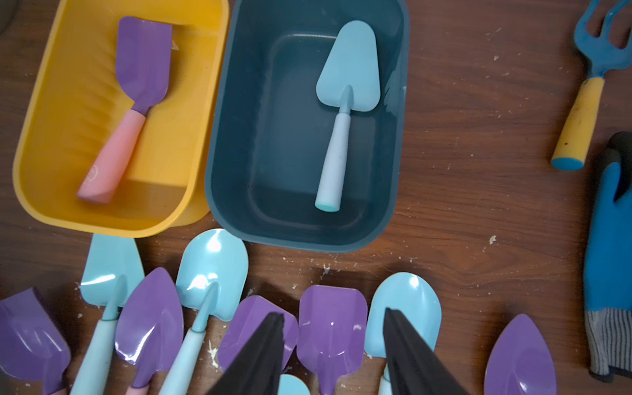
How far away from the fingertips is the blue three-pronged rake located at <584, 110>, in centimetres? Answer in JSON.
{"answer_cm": 35.6}
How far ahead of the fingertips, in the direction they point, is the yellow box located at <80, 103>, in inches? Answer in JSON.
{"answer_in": 7.5}
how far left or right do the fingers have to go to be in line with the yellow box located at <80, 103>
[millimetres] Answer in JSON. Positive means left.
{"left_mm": 269}
